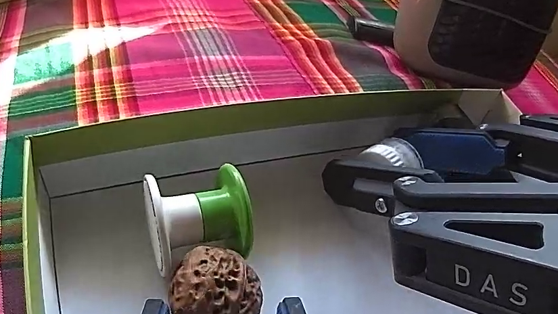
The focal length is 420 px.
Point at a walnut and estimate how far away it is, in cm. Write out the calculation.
Position in the image: (215, 293)
Endpoints: (169, 295), (262, 295)
Size in pixels = 262 - 169 = 93 px
Physical size ≈ 2.8 cm
Distance from the camera = focal length * physical size / size in pixels = 420 * 2.8 / 93 = 12.6 cm
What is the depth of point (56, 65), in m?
0.21
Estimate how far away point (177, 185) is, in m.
0.17
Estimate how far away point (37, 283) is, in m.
0.11
